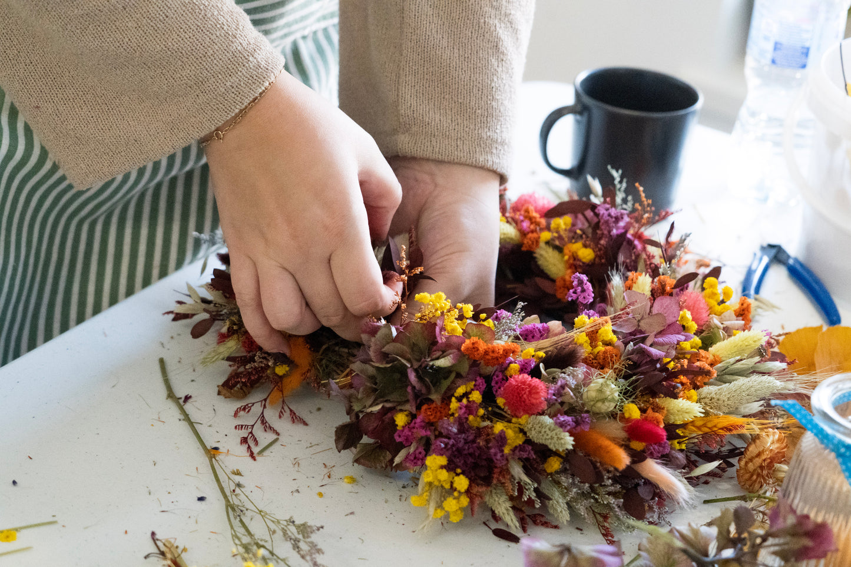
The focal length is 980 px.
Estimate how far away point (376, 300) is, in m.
0.544
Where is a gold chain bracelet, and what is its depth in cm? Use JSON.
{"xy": [242, 113], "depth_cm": 52.9}
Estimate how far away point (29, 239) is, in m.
0.648
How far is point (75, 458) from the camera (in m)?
0.532
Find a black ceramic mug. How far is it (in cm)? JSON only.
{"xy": [627, 130], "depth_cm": 70.1}
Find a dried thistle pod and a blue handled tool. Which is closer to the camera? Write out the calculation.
Dried thistle pod: at (761, 460), depth ≈ 50.0 cm
Blue handled tool: at (795, 274), depth ≈ 69.0 cm
Compare the depths: 50.0 < 69.0
Closer to the camera: dried thistle pod
